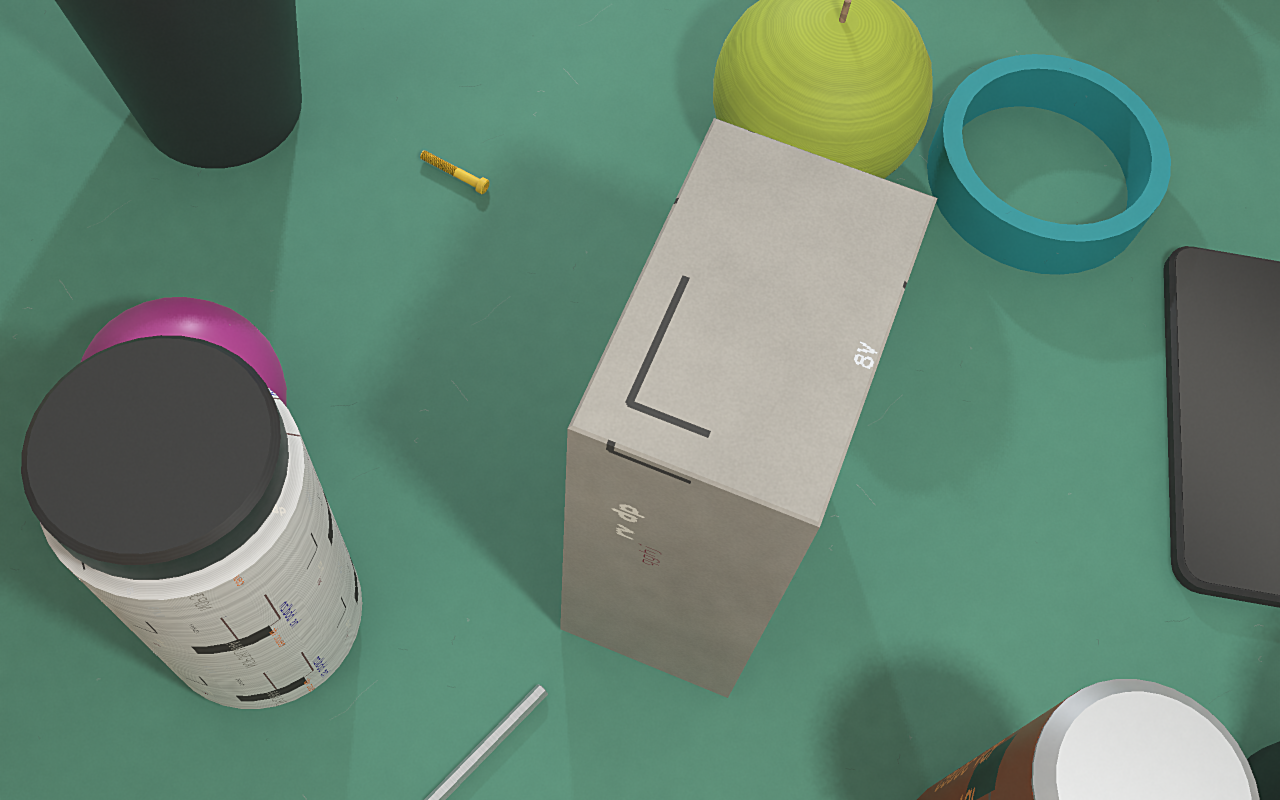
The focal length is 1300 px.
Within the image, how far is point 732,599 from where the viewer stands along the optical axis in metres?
0.35

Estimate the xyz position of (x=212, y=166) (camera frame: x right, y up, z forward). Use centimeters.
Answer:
(-16.8, 9.2, 51.0)

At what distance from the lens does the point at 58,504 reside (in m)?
0.30

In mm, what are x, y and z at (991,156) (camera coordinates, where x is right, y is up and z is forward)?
(146, 101, 539)

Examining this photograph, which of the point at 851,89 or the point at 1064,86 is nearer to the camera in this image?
the point at 851,89

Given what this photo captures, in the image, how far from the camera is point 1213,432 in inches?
18.88

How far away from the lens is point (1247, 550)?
1.507 ft

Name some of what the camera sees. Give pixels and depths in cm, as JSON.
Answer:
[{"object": "bolt", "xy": [456, 172], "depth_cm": 51.3}]

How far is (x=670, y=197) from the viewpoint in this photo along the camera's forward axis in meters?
0.52

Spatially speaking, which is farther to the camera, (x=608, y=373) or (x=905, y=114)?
(x=905, y=114)

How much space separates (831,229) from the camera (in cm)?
32.1

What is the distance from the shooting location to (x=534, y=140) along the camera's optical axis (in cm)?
52.8

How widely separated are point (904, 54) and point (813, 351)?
20.6 centimetres

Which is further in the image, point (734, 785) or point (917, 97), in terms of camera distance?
point (917, 97)

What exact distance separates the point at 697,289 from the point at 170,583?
144 millimetres

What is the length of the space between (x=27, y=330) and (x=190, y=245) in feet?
0.21

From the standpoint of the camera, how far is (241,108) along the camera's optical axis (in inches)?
18.91

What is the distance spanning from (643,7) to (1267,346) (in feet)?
0.95
